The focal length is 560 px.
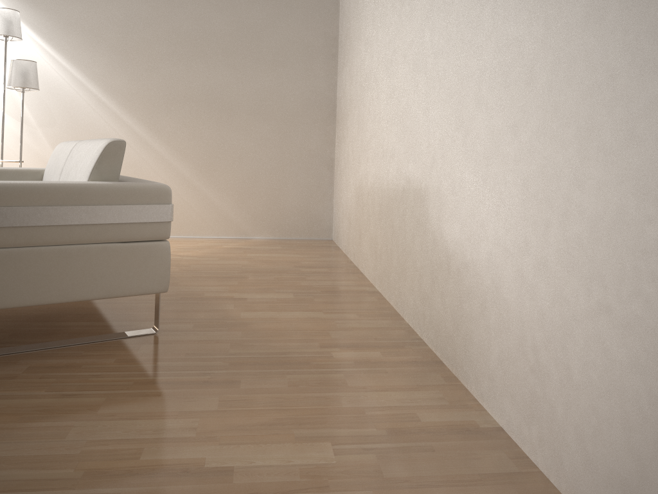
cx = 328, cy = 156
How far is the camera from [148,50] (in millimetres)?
4610

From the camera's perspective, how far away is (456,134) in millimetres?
1873

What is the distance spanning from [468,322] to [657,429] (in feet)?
2.67

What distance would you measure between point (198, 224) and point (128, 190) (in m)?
2.77

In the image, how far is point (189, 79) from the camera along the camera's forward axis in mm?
4648

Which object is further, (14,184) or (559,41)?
(14,184)

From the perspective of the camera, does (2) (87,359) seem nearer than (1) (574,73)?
No

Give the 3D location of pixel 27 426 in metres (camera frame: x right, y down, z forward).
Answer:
(-0.75, 0.67, 1.39)

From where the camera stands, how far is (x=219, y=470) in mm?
1225

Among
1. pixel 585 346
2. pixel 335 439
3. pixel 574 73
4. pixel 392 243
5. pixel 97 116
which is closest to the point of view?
pixel 585 346

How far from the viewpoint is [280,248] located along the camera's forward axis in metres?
4.24

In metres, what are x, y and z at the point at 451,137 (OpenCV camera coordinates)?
(0.42, -0.06, 1.92)

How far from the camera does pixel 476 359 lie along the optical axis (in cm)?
165

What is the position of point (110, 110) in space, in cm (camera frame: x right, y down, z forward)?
(-177, -37, 457)

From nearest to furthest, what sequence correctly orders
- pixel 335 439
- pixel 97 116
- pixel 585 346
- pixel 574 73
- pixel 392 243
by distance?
pixel 585 346, pixel 574 73, pixel 335 439, pixel 392 243, pixel 97 116

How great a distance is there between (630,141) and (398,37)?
1807mm

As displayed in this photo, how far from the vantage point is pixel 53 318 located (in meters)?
2.30

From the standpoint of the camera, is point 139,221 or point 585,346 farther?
point 139,221

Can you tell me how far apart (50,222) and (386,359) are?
1.21 meters

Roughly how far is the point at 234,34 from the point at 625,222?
4083 mm

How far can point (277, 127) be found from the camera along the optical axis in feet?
15.5

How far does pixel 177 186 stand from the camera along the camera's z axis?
464 cm

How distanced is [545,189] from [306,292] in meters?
1.82
